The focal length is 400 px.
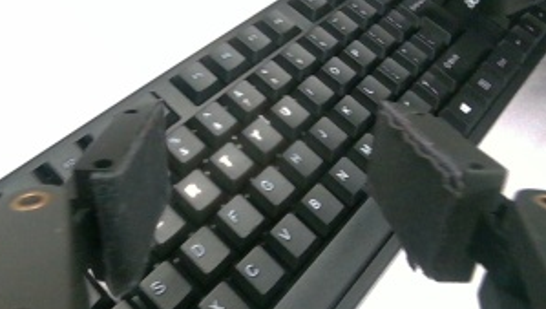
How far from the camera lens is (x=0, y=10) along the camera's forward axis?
0.202 m

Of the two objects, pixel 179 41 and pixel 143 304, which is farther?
pixel 179 41

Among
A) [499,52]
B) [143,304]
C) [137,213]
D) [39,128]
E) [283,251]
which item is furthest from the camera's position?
[499,52]

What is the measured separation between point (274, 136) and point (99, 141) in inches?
3.69

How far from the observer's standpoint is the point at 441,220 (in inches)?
3.25

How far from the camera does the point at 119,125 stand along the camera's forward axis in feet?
0.311

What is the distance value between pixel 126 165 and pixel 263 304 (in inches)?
3.28

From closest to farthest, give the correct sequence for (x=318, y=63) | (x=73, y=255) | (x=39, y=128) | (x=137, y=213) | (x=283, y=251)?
1. (x=73, y=255)
2. (x=137, y=213)
3. (x=283, y=251)
4. (x=39, y=128)
5. (x=318, y=63)

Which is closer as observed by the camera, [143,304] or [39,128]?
[143,304]

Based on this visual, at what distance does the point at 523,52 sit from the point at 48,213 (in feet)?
0.853

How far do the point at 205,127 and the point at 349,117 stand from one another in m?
0.067

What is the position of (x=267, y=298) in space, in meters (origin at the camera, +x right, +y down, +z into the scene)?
(-0.002, 0.052, 0.141)

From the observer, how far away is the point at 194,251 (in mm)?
140

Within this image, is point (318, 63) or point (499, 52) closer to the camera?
point (318, 63)

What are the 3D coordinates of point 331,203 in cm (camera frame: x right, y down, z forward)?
(2.3, 2.0, 16.3)

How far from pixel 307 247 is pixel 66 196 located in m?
0.097

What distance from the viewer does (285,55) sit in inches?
7.70

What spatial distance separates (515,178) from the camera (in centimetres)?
21.5

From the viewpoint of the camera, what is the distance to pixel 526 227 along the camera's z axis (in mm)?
71

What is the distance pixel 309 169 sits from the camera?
16.7 centimetres

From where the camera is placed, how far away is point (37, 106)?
0.177 m

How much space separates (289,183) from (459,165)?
0.289ft

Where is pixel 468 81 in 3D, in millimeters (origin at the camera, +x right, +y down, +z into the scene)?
(102, -38, 218)
